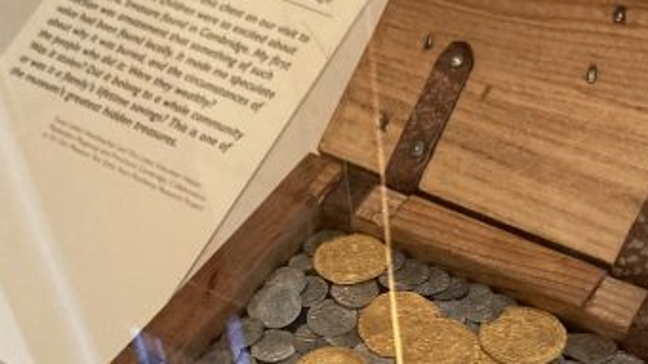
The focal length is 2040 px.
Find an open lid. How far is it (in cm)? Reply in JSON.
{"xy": [618, 80], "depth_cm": 76.8}
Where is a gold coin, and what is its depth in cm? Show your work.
Location: (523, 336)
Edges: (479, 336), (567, 338)
Span in pixels = √((567 − 479)² + (338 − 336)²) = 88 px
Actual span ≈ 3.2 cm
Depth = focal length × actual span / span in pixels = 2040 × 3.2 / 88 = 74.2 cm
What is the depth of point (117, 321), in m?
0.896
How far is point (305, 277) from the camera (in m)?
0.783
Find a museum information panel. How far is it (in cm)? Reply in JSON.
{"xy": [107, 141], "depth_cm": 94.5}
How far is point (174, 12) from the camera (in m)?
0.969
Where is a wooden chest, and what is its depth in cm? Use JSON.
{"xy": [540, 212], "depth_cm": 76.8}
